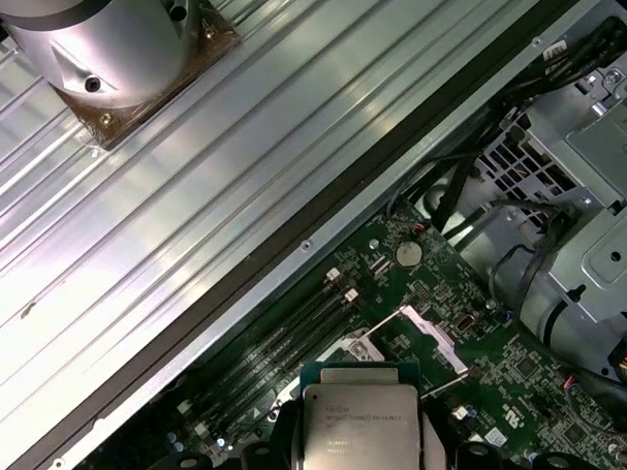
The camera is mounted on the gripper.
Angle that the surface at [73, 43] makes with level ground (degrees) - 88°
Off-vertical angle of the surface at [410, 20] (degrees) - 90°
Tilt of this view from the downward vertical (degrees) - 7°
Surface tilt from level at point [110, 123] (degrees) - 3°
